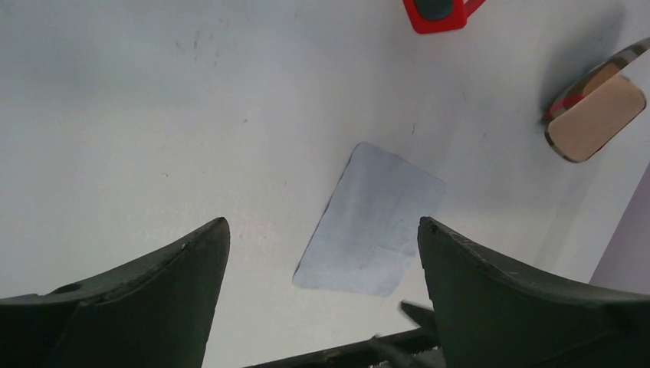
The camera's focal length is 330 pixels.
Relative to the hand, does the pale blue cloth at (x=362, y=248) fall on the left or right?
right
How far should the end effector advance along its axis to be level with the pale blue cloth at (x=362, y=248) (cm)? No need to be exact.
approx. 7 centimetres
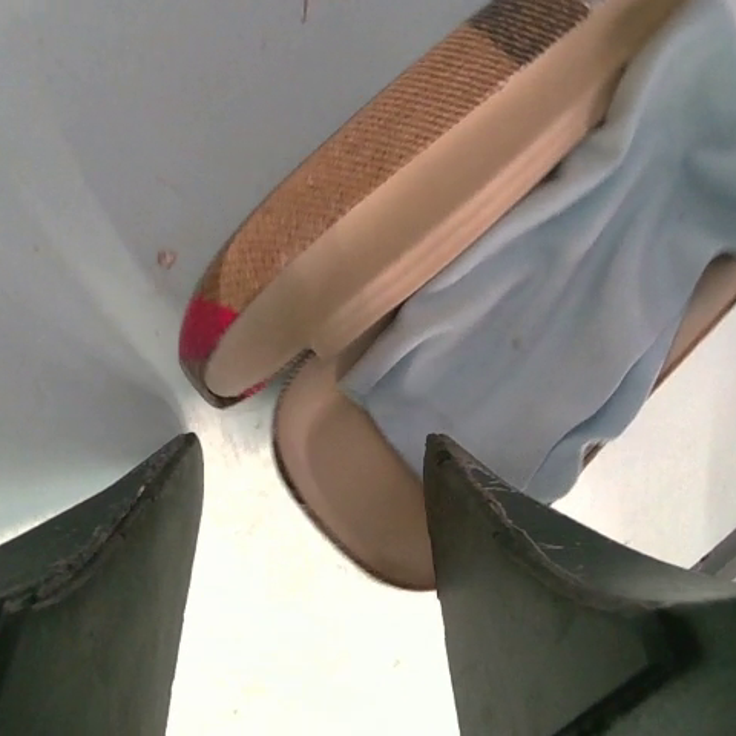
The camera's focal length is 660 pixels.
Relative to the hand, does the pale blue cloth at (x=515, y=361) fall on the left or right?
right
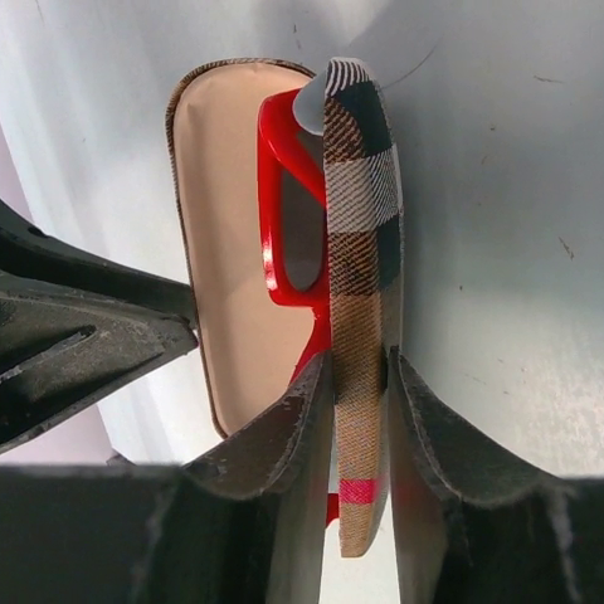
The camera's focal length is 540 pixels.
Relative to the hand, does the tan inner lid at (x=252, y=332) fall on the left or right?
left
